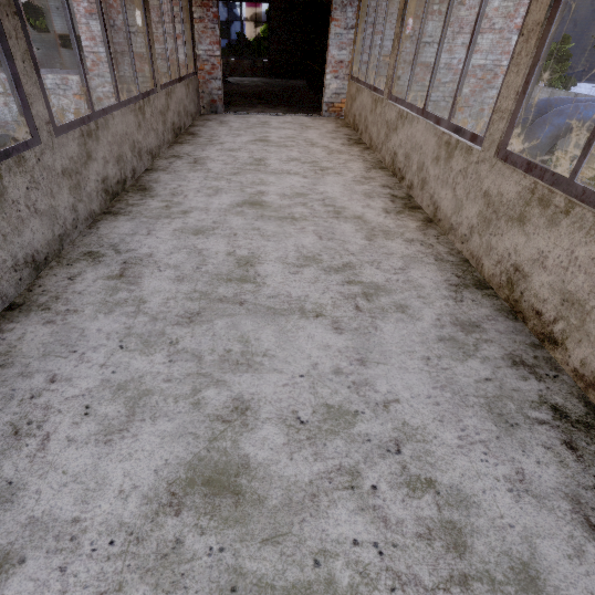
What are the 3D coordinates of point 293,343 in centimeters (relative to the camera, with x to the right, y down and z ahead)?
(-3, 27, 214)

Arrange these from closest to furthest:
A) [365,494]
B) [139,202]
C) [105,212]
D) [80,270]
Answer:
[365,494] < [80,270] < [105,212] < [139,202]

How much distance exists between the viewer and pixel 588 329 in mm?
1982

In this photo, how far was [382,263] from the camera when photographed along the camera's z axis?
298 centimetres

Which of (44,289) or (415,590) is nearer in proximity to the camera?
(415,590)

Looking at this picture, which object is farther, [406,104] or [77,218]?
[406,104]

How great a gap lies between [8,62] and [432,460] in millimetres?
3401

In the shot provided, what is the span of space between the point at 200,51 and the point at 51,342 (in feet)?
26.2

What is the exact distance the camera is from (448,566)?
51.2 inches

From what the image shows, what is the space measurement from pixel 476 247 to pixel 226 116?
7.08 m

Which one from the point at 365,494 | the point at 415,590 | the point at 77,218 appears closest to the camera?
the point at 415,590

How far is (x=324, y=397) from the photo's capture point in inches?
72.5

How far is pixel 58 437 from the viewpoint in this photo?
1543 mm

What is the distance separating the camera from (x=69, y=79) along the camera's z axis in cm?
768

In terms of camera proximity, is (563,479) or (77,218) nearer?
(563,479)

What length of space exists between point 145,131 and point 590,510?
547 cm

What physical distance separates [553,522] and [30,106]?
12.4 feet

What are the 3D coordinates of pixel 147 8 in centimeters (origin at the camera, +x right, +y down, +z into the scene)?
(-204, -392, 458)

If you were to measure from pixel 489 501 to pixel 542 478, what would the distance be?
29cm

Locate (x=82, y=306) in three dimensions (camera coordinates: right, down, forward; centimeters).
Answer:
(-144, 6, 228)

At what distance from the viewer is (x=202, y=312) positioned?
232 centimetres

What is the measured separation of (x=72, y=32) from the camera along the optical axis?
2.89 meters

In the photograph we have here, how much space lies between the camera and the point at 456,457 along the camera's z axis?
164cm
